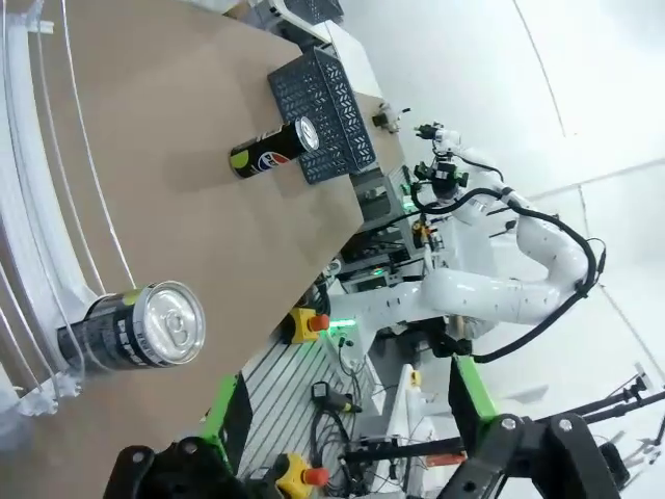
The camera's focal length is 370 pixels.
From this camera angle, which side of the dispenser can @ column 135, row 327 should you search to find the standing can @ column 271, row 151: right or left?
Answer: Right.
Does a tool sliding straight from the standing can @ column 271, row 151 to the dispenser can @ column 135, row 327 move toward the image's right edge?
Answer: No.
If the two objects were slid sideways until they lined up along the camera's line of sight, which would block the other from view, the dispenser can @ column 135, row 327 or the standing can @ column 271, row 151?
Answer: The dispenser can.
